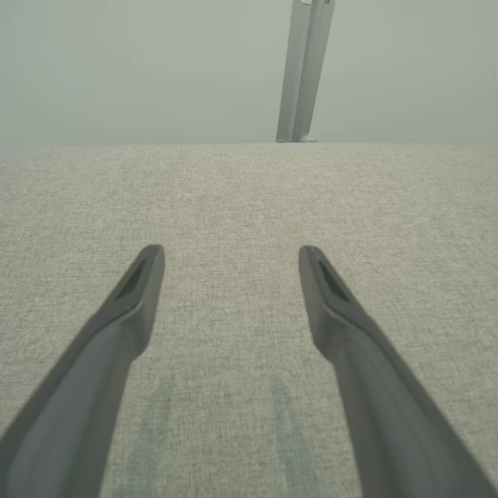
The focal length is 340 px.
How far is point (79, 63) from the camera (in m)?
0.54
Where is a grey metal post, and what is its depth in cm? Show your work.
Location: (303, 70)
Edges: (284, 68), (321, 72)
Apparent size = sqrt((321 - 284)**2 + (72 - 68)**2) = 37 px
True size ~ 6.8 cm
Depth = focal length * true size / apparent size = 340 * 6.8 / 37 = 62.5 cm
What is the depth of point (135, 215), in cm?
22.9
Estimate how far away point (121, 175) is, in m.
0.28
